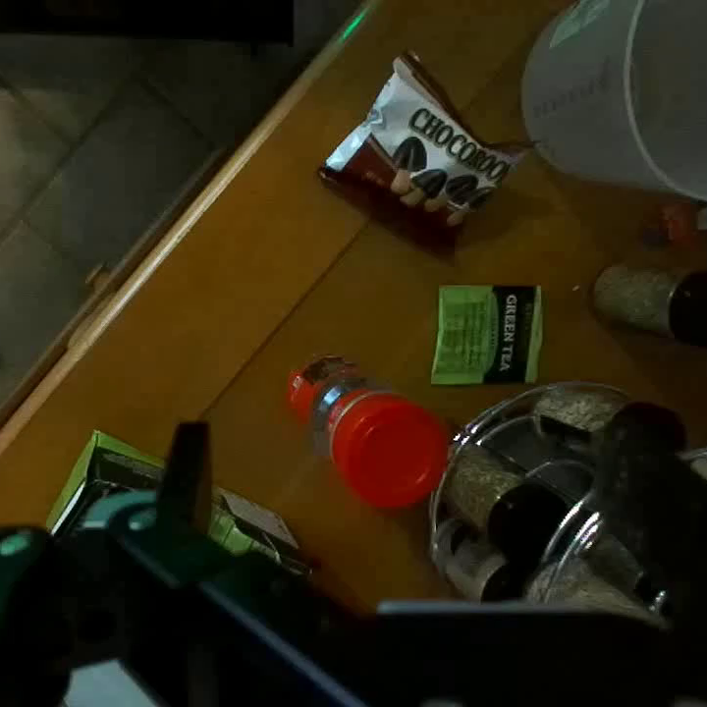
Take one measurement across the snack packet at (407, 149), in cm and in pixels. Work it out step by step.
Physical size ≈ 8.6 cm
Edge pixels: (367, 117), (478, 205)
Size in pixels = √((478 − 367)² + (205 − 117)²) = 142 px
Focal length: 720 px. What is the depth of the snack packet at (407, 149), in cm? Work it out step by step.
Depth = focal length × physical size ÷ size in pixels = 720 × 8.6 ÷ 142 = 43.6 cm
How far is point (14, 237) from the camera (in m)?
1.267
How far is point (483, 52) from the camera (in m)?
0.439
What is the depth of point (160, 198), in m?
1.297
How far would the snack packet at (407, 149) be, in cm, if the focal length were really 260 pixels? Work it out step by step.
Depth = focal length × physical size ÷ size in pixels = 260 × 8.6 ÷ 142 = 15.7 cm
